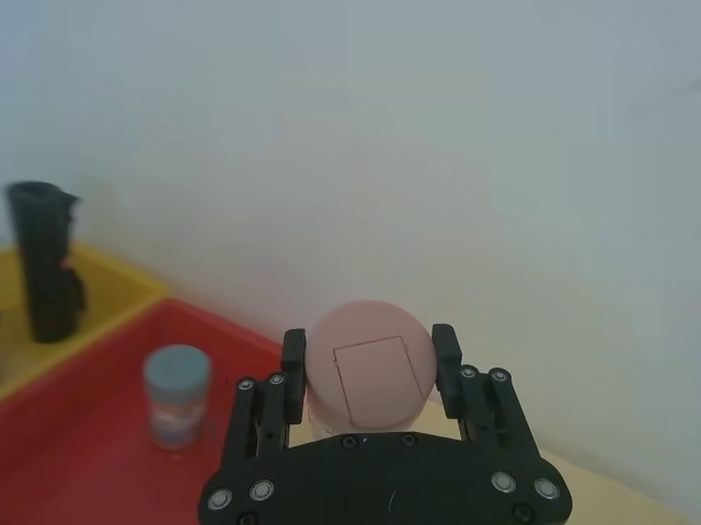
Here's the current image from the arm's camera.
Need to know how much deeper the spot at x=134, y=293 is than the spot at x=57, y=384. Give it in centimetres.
12.2 cm.
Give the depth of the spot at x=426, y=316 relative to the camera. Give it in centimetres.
37.2 cm.
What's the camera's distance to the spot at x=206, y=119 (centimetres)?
37.8 cm.
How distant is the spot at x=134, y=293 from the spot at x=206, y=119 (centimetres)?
20.3 cm.
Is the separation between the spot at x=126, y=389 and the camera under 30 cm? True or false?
False.
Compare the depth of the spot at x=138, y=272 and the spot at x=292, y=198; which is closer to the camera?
The spot at x=292, y=198.
